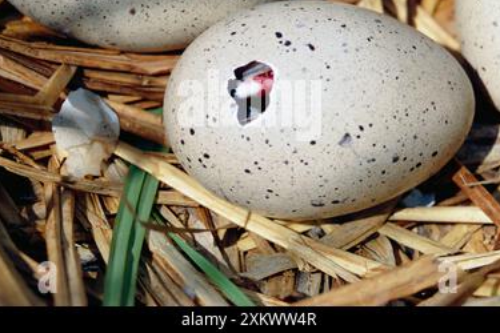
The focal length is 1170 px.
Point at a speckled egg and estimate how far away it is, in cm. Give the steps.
Pixel: (314, 109)
Opposite edges: (164, 112), (474, 107)
Span in the image = √((474 - 164)² + (112 - 107)²) = 310 px
Physical span ≈ 5.1 cm
Depth = focal length · physical span / span in the image = 1170 · 5.1 / 310 = 19.2 cm
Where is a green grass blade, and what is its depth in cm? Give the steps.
Pixel: (130, 233)
Opposite edges: (115, 305), (158, 108)
Span in the image = √((158 - 115)² + (305 - 108)²) = 202 px
Physical span ≈ 3.3 cm
Depth = focal length · physical span / span in the image = 1170 · 3.3 / 202 = 19.1 cm
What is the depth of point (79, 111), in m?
0.211
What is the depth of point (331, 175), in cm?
19.0
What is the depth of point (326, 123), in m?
0.188
